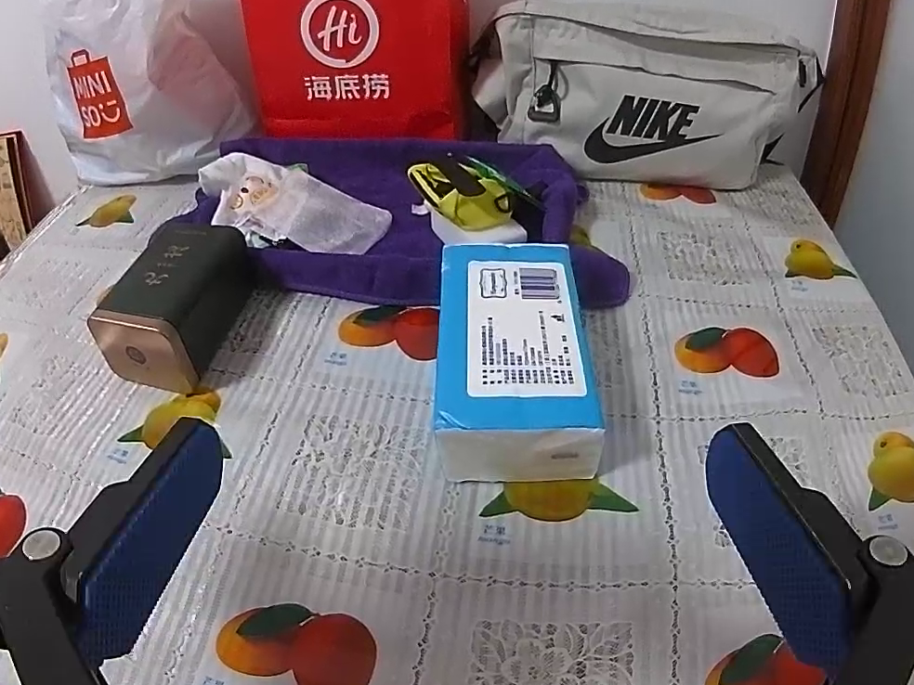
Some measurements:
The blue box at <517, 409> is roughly 3in across.
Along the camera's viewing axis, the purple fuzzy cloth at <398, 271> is 17in out.
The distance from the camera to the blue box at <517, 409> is 11in.
